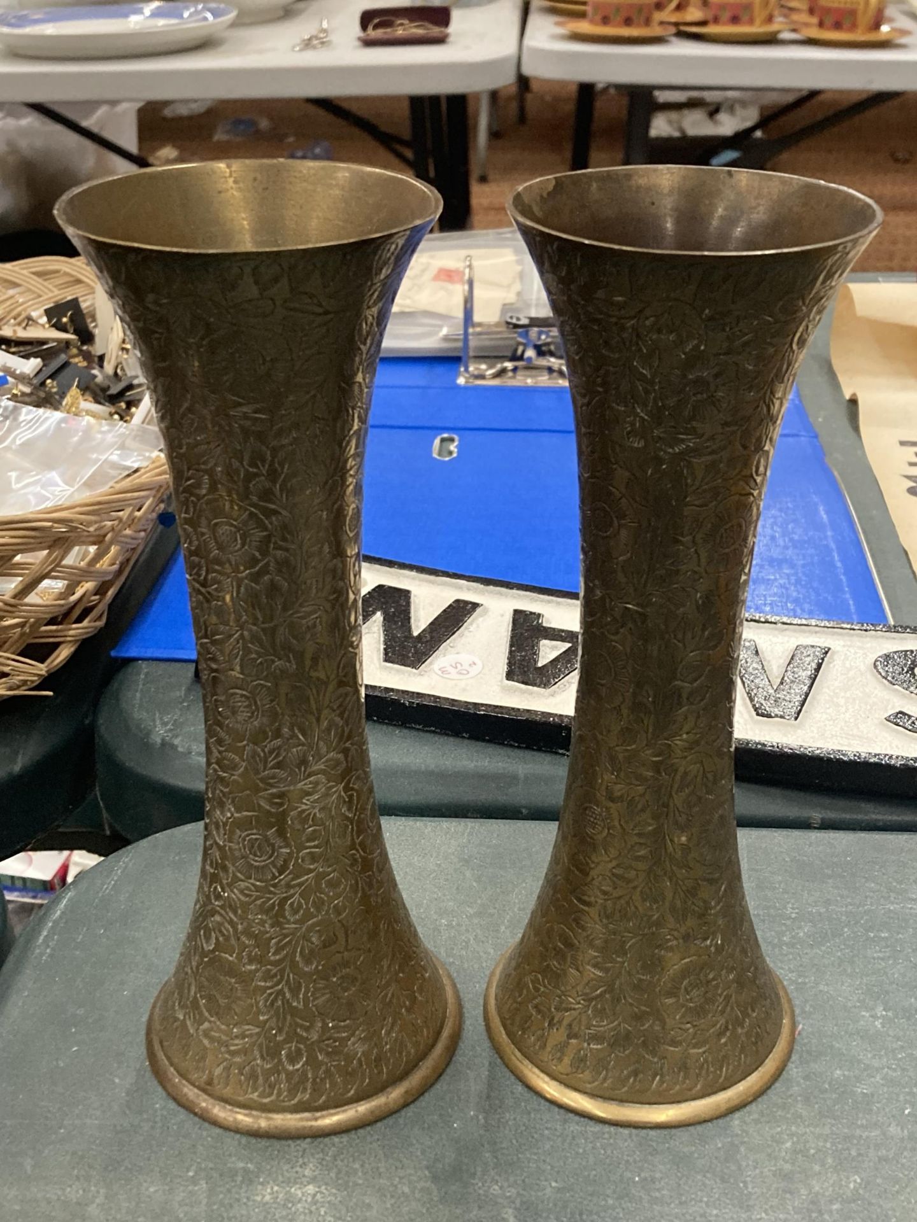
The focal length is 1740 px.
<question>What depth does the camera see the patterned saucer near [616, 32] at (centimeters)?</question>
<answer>It's about 204.5 centimeters away.</answer>
